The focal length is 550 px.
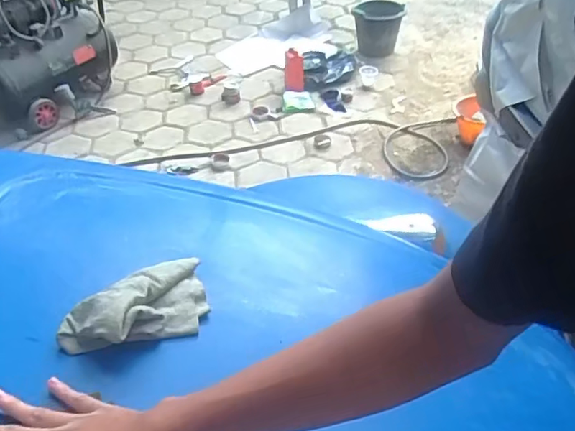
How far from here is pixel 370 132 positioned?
89.82 inches

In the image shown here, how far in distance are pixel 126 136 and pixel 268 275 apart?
6.099ft

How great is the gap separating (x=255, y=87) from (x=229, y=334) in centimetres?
215.1

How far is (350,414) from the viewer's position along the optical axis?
0.410m

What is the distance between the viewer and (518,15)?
1.322 m

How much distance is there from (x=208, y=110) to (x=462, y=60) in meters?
1.240

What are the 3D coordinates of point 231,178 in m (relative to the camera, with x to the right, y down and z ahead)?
(-0.220, -0.145, 2.161)

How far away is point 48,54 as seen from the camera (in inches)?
91.96

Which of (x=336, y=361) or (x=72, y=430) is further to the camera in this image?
(x=72, y=430)

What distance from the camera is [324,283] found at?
26.73 inches

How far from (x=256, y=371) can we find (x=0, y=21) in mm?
2230

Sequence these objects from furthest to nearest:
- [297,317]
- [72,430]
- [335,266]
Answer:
[335,266], [297,317], [72,430]

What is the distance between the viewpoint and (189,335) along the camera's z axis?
1.887ft

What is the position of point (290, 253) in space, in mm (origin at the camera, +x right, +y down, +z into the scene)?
(4, 50, 719)

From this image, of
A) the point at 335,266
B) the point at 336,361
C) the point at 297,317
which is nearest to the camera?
the point at 336,361

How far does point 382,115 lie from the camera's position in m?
2.368

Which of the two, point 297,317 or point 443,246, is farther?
point 443,246

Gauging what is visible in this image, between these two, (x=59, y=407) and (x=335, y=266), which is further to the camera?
(x=335, y=266)

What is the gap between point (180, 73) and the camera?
2.762 meters

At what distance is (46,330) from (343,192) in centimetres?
60.7

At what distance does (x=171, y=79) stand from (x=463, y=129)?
4.632 feet

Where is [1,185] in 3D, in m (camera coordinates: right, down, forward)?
(-0.389, -0.041, 0.760)

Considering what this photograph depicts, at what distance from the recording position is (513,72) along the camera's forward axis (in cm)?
144.2
